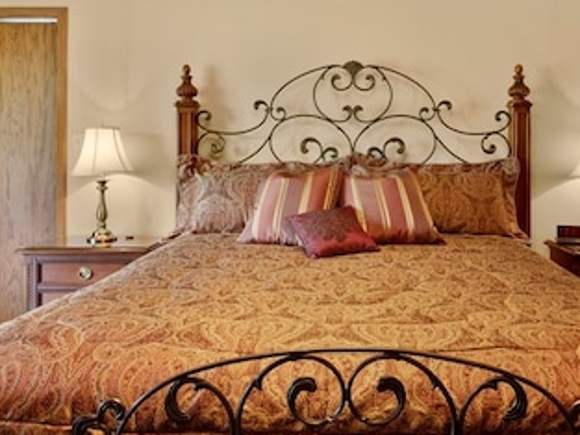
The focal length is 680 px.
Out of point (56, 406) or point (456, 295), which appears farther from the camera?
point (456, 295)

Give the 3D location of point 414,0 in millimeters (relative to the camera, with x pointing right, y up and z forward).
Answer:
(697, 1203, 3820)

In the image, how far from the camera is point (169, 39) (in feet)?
13.0

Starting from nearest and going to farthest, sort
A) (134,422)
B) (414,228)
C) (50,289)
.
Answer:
1. (134,422)
2. (414,228)
3. (50,289)

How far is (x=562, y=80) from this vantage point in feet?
12.3

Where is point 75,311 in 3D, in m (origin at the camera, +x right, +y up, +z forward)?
(-0.50, -0.22, 1.62)

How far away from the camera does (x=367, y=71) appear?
12.6 ft

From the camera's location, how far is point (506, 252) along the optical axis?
257 cm

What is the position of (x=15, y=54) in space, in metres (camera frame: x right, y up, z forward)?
(-1.55, 0.93, 4.10)

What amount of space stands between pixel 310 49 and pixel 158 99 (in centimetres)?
90

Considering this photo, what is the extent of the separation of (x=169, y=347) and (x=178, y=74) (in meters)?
2.83

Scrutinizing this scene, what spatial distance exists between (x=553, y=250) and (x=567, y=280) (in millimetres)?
1649

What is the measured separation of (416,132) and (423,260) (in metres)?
1.58

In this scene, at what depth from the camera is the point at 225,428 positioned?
1223mm

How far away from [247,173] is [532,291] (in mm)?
1851

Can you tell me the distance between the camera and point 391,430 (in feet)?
3.93

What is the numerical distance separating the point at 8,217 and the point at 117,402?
321 centimetres

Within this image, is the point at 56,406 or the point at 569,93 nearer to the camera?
the point at 56,406

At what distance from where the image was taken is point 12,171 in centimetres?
412

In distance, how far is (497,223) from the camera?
3131mm

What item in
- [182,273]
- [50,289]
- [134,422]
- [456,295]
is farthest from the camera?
[50,289]

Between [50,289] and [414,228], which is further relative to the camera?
[50,289]

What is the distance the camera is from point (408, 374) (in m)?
1.22
